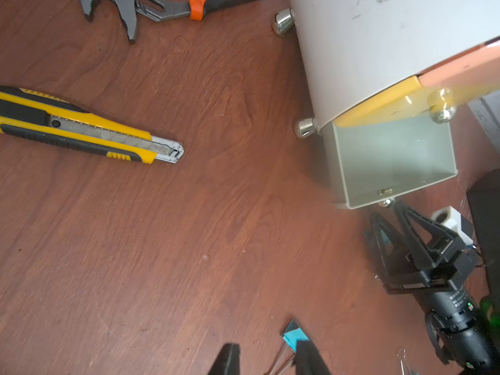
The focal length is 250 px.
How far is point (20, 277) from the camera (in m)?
0.20
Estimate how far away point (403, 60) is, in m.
0.16
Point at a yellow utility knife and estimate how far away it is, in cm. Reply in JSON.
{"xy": [21, 113], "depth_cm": 19.1}
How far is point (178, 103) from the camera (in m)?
0.26
